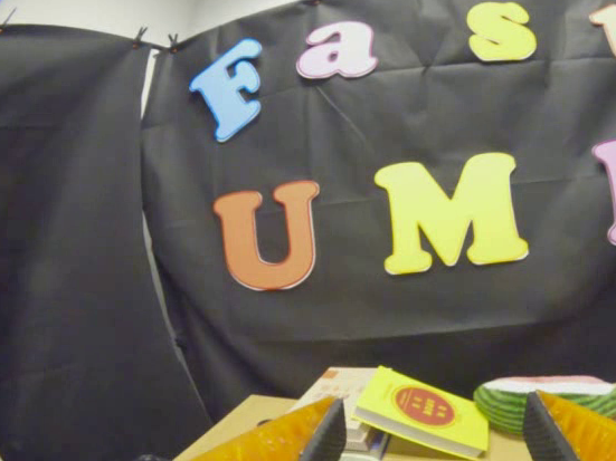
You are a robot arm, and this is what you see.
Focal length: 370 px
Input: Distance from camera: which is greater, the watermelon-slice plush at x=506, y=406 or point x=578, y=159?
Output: Point x=578, y=159 lies farther out.
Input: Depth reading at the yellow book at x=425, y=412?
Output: Roughly 564 millimeters.
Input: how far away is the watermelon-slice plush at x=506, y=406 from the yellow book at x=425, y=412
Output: ~157 millimeters
